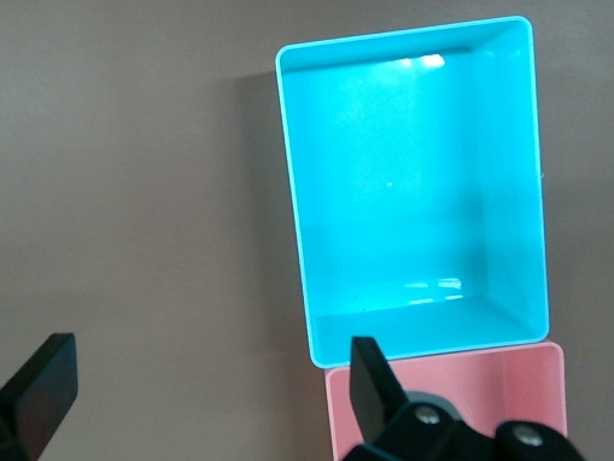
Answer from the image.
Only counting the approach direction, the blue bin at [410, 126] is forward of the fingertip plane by 38.5 cm.
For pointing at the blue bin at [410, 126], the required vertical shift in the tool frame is up.
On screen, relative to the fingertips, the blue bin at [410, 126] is higher.
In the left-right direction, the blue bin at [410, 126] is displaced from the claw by 20.2 cm right.
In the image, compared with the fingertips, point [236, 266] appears higher.
